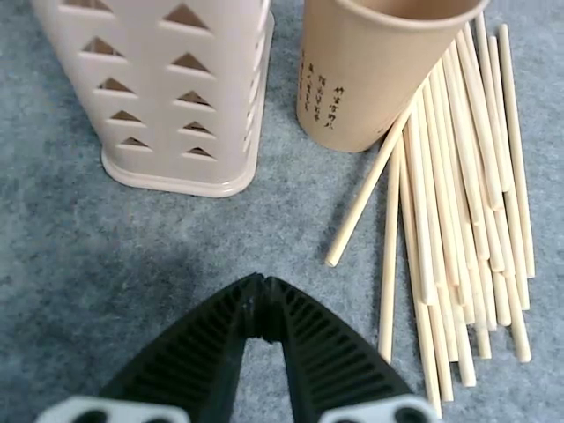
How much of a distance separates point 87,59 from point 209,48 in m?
0.037

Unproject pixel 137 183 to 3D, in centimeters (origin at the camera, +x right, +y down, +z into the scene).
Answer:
(-7.0, -1.3, 17.9)

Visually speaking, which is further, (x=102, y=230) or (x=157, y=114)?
(x=102, y=230)

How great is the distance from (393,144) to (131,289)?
0.140 meters

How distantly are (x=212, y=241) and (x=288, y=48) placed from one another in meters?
0.132

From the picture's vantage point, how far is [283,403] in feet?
0.493

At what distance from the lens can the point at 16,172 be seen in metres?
0.175

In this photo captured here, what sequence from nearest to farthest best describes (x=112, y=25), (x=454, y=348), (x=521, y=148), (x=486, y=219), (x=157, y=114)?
(x=112, y=25), (x=157, y=114), (x=454, y=348), (x=486, y=219), (x=521, y=148)

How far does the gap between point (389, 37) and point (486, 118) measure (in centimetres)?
12.1

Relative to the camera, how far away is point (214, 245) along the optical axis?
17.5cm

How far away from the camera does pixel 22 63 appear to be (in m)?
0.202

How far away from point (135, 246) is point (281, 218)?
2.56 inches

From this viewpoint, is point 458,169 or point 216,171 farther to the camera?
point 458,169

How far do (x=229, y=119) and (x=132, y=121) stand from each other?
0.035 m

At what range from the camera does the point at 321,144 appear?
20.9 cm

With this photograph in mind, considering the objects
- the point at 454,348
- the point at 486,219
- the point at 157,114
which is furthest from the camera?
the point at 486,219

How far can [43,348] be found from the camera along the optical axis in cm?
14.6

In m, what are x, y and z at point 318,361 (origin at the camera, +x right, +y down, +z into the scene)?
(0.006, 0.034, 0.091)

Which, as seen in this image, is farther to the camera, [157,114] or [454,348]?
[454,348]

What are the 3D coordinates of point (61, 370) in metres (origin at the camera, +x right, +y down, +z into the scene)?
(-0.084, 0.057, 0.144)

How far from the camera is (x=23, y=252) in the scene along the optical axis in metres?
0.160

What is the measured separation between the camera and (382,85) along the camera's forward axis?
160 mm

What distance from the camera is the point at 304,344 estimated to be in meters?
0.097
